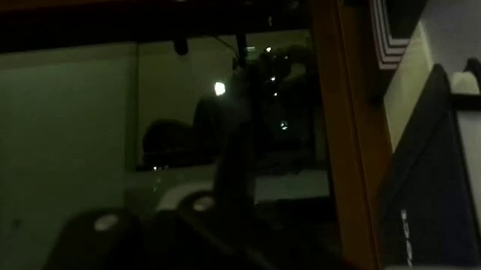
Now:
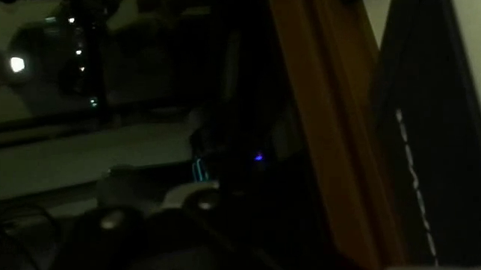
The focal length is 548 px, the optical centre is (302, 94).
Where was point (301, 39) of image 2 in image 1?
[343, 127]
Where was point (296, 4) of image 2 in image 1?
[343, 95]
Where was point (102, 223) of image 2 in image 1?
on the gripper
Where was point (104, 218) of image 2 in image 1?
on the gripper
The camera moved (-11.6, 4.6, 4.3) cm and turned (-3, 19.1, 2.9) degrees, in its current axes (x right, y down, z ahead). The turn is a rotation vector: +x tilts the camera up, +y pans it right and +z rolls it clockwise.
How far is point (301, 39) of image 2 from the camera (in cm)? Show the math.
In image 1: (343, 127)
Lens distortion: small
With the camera's turn undone = (343, 127) rotated by (3, -19.1, -2.9) degrees = (158, 101)
Disparity in x = 158 - 301 = -143 px
Pixels from centre = 158 - 302 = -144 px
Depth = (focal length · move right - pixels from centre · move ahead) / disparity = (548 · (-11.6) - (-144) · 4.3) / (-143) = (-6356.8 - (-619.2)) / (-143) = -5737.6 / (-143) = 40.1 cm
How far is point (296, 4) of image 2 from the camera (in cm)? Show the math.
In image 1: (343, 95)
Lens distortion: small
With the camera's turn undone = (343, 95) rotated by (3, -19.1, -2.9) degrees = (156, 68)
Disparity in x = 156 - 296 = -140 px
Pixels from centre = 156 - 302 = -146 px
Depth = (focal length · move right - pixels from centre · move ahead) / disparity = (548 · (-11.6) - (-146) · 4.3) / (-140) = (-6356.8 - (-627.8)) / (-140) = -5729 / (-140) = 40.9 cm
